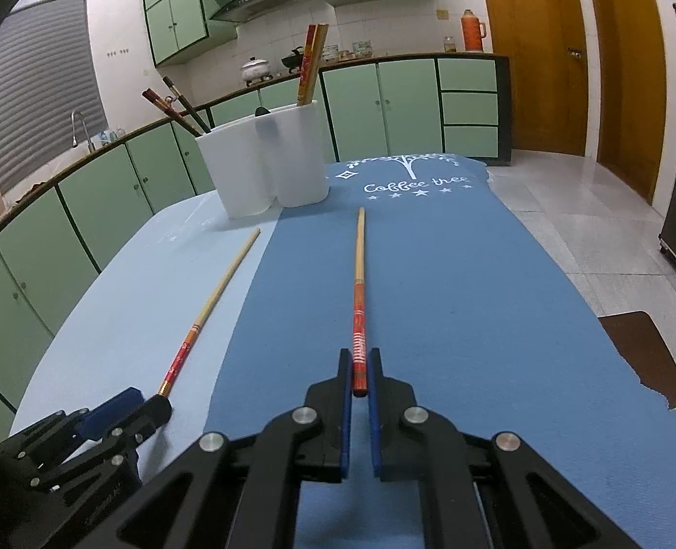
the spot at [429, 40] or the spot at [455, 468] farther away - the spot at [429, 40]
farthest of the spot at [277, 442] and the spot at [571, 218] - the spot at [571, 218]
the spot at [456, 371] distance to camera - 14.5 cm
farthest of the spot at [431, 355] and the spot at [220, 54] - the spot at [220, 54]
the spot at [455, 468]–the spot at [220, 54] distance - 308.6 cm
d(the spot at [571, 218], the spot at [277, 442]) - 159.0 cm
